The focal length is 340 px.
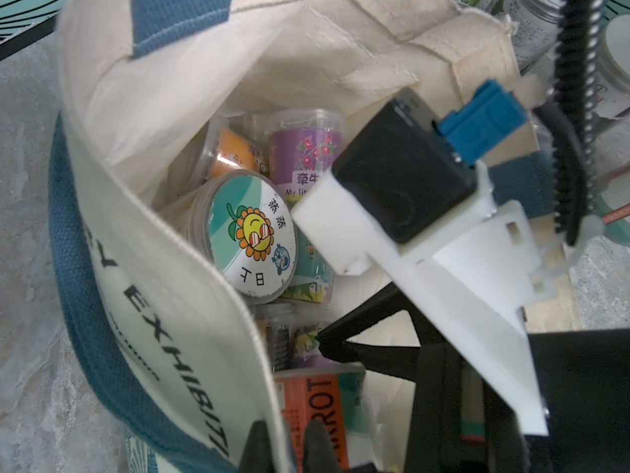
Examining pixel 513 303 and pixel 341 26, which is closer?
pixel 513 303

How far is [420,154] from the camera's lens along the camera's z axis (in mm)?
89

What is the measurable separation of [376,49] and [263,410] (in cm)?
18.5

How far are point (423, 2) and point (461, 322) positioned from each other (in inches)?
5.89

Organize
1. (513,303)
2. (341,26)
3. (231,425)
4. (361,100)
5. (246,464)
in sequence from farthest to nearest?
(361,100) > (341,26) > (513,303) > (231,425) > (246,464)

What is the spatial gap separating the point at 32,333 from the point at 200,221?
0.621 feet

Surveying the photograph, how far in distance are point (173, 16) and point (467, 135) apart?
100 mm

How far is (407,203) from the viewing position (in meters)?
0.09

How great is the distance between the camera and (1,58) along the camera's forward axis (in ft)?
1.09

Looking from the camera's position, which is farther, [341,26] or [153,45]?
[341,26]

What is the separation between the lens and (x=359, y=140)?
0.09 m

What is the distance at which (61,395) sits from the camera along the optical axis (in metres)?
0.25

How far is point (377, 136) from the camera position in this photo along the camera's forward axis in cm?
8.9

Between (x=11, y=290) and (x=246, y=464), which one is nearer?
(x=246, y=464)

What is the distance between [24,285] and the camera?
26.6 cm

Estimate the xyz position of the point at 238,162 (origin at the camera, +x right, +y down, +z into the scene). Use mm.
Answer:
(-61, -54, 260)

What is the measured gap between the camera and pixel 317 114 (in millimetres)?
248

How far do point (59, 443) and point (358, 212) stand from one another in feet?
0.97

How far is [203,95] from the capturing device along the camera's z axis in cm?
14.7

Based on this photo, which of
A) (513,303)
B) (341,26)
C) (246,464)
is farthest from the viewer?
(341,26)

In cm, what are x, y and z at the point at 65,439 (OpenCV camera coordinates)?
(-19.2, 14.5, 24.2)

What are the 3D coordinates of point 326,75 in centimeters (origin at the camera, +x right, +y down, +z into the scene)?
(0.6, -9.5, 21.9)

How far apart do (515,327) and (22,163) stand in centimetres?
39.5
